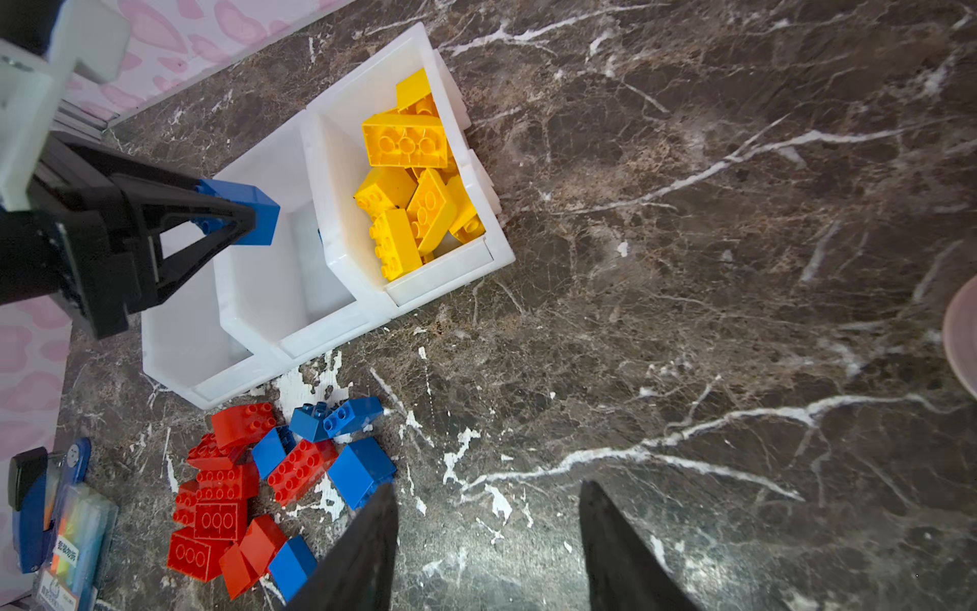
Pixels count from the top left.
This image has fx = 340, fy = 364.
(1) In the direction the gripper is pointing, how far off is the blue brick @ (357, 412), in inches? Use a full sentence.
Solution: The forward distance from the fingertips along the gripper's pointing direction to the blue brick @ (357, 412) is 6.2 in.
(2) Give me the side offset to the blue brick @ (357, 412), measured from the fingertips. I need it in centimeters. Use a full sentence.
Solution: The left/right gap between the gripper fingers and the blue brick @ (357, 412) measures 10.8 cm to the left.
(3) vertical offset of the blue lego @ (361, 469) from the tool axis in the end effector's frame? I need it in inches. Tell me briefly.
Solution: Shift 5.9 in down.
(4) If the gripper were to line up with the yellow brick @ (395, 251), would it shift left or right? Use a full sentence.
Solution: Relative to the gripper, the yellow brick @ (395, 251) is on the left.
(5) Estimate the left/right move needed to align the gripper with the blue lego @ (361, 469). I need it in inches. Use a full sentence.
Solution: The left/right displacement of the blue lego @ (361, 469) relative to the tool tip is 4.1 in to the left.
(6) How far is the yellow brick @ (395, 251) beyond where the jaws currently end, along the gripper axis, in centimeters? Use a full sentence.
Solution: The forward distance from the fingertips along the gripper's pointing direction to the yellow brick @ (395, 251) is 19.7 cm.
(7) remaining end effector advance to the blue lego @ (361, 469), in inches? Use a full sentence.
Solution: Along the tool axis, the blue lego @ (361, 469) sits beyond the tool tip by 5.3 in.
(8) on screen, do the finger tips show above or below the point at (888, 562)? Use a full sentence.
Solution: In the image, the finger tips are above the point at (888, 562).
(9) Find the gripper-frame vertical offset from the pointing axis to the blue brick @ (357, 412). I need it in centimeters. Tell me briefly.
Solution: The gripper should go 11.6 cm down.
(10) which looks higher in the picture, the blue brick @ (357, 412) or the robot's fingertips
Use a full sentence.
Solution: In the picture, the blue brick @ (357, 412) appears higher than the robot's fingertips.
